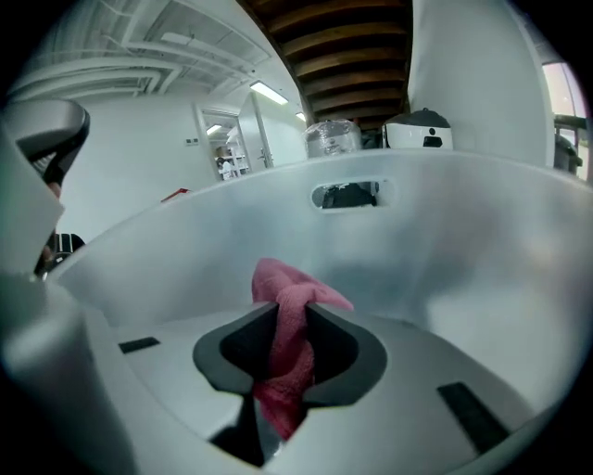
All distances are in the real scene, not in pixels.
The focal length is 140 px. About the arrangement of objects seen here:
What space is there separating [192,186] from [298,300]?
198.4 cm

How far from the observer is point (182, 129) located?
4.000 ft

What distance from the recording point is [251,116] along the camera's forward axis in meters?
1.65

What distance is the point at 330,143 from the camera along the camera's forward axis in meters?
0.99

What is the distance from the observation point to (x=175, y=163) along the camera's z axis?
124.0 centimetres

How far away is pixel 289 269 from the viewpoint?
0.13m

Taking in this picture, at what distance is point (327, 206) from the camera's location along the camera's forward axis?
0.85 metres

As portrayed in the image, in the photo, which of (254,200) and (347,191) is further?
(347,191)

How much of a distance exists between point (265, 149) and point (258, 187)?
201.2 cm

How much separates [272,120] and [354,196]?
3.34 m

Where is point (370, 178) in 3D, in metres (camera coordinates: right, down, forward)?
(0.066, -0.049, 0.109)

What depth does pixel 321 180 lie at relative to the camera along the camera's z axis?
0.12 meters

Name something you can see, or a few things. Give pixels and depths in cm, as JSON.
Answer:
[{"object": "pink towel", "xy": [283, 343], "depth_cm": 8.7}]

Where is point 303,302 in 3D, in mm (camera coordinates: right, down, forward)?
(7, 50, 97)

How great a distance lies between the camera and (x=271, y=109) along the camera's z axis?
2.73 m

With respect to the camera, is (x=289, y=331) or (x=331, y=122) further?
(x=331, y=122)

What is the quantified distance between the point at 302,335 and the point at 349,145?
126.6cm
